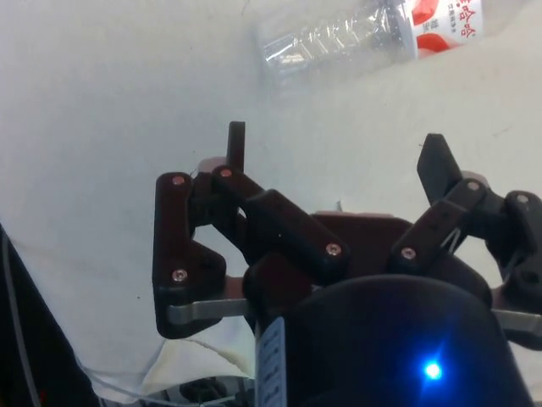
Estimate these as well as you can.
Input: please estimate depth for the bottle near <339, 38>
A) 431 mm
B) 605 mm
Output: A
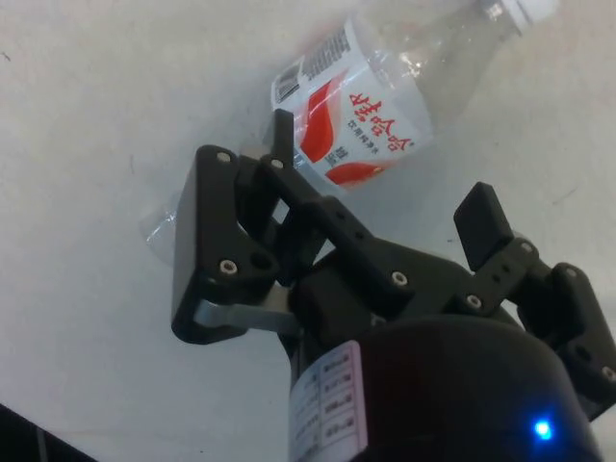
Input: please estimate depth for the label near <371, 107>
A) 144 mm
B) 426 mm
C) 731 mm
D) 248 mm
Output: D
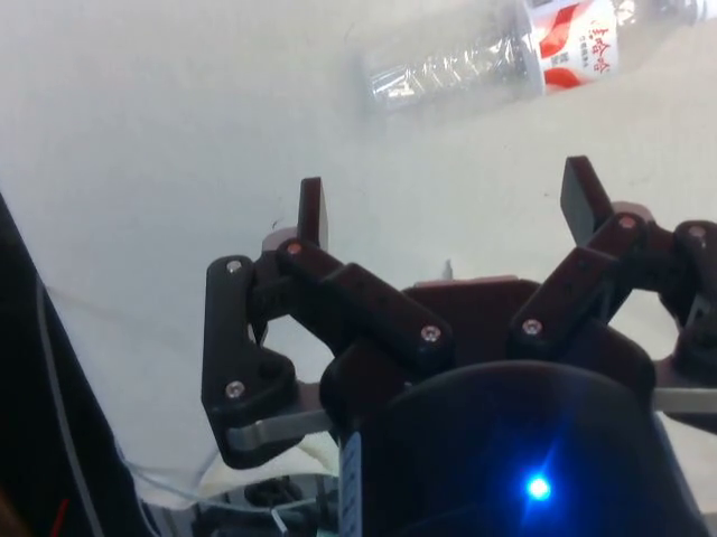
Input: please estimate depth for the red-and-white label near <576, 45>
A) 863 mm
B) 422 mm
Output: B
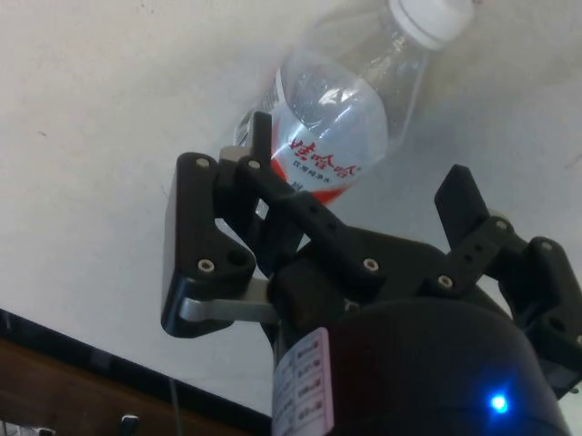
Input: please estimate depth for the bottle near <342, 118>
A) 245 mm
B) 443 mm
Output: A
